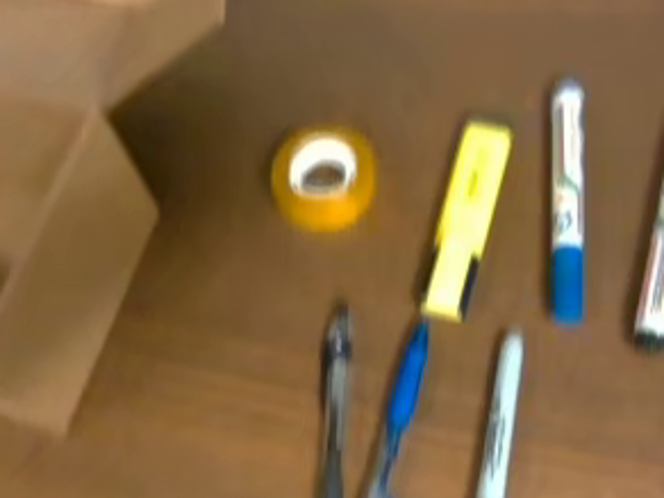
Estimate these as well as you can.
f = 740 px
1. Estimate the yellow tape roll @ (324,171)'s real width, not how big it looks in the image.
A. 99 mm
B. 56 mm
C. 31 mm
B.
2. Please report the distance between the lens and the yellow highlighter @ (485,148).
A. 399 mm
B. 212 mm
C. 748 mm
A.
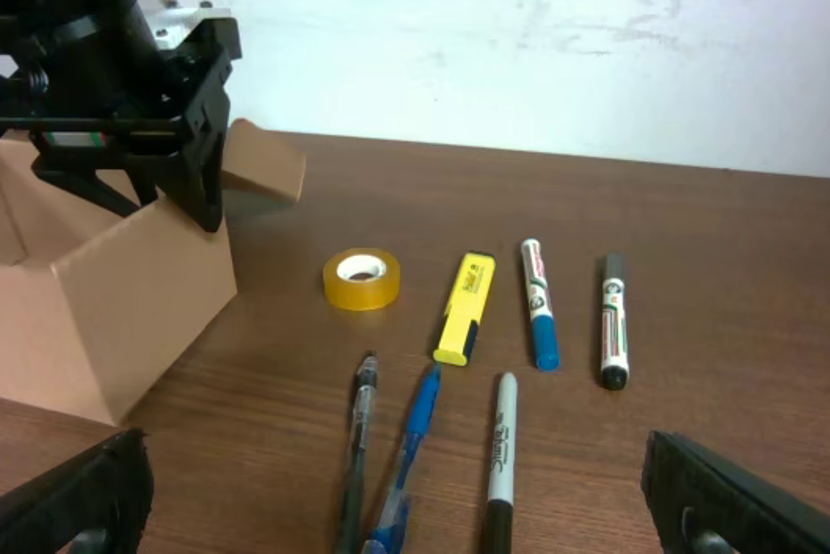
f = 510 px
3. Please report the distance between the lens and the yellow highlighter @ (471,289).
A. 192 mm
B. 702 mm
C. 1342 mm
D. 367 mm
D.
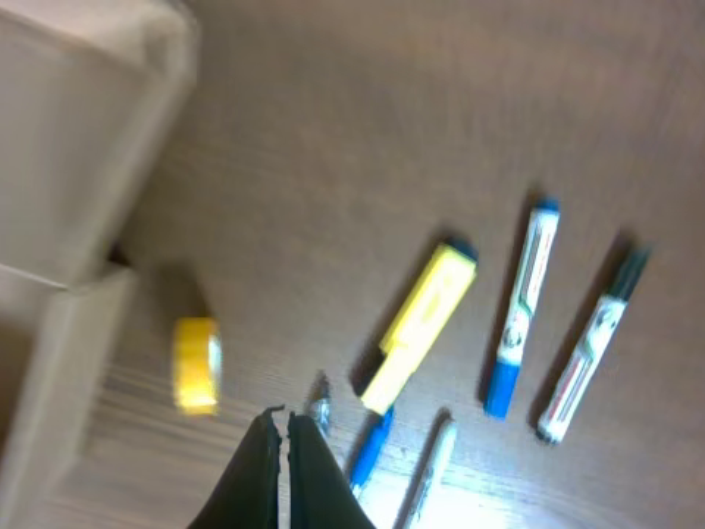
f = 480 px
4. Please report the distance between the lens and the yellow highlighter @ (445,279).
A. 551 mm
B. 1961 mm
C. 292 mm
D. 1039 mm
C.
